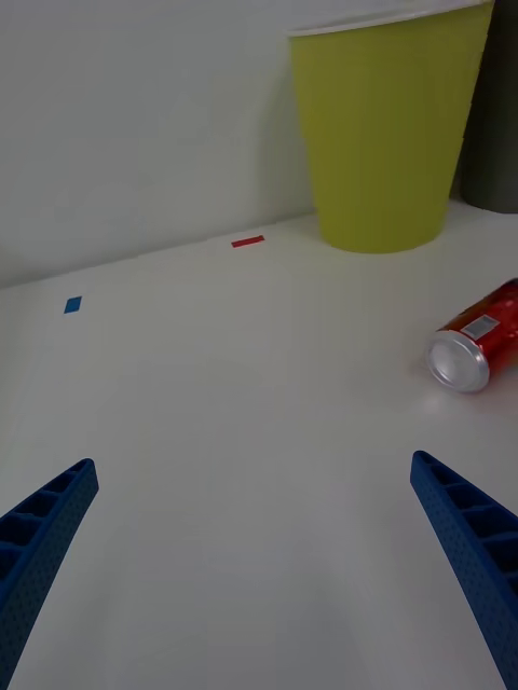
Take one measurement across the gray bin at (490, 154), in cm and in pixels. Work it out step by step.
Physical span: about 19.9 cm
Edges: (489, 29), (489, 209)
Span in pixels = 209 - 29 = 180 px
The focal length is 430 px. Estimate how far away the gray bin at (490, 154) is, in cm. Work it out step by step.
Depth = focal length * physical span / span in pixels = 430 * 19.9 / 180 = 47.5 cm
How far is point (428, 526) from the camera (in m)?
0.244
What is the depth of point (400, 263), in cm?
48.9
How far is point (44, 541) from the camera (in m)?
0.102
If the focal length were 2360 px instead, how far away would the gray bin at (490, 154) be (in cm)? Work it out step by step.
Depth = focal length * physical span / span in pixels = 2360 * 19.9 / 180 = 260.9 cm
